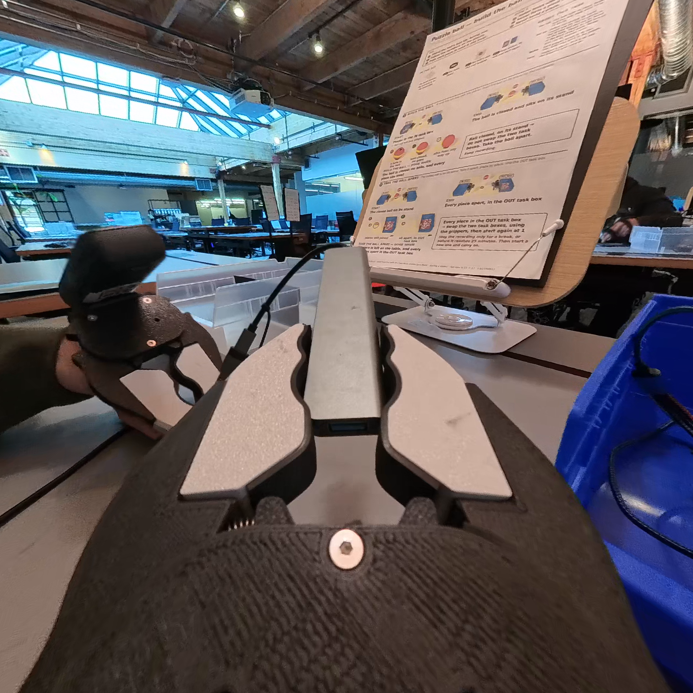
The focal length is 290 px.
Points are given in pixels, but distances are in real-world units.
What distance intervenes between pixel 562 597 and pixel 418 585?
25 mm

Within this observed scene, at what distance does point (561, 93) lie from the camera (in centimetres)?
34.1

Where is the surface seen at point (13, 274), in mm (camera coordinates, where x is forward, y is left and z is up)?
(933, 1067, 230)

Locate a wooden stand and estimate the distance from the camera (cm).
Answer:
(612, 170), 29.7 cm

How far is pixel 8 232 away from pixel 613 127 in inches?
235.87

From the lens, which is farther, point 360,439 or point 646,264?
point 646,264

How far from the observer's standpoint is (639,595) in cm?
10.4

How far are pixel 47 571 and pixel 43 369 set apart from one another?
156 millimetres

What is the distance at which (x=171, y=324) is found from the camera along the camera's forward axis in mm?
249

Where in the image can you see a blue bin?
(618, 431)

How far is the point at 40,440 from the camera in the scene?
0.260 meters

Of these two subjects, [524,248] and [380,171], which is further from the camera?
[380,171]

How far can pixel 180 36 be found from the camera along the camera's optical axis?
3638 mm

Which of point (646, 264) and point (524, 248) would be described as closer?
point (524, 248)

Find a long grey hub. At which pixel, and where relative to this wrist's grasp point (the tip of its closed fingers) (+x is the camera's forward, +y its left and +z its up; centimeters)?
[345,356], offset (-3.3, 0.1, -1.2)

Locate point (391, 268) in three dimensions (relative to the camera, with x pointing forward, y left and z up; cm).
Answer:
(43.1, -6.7, 11.6)

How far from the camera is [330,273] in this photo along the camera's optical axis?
6.55 inches

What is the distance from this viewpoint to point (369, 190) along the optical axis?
1.670ft

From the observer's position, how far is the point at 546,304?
31.8 centimetres

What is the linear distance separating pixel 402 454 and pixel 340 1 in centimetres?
571.5
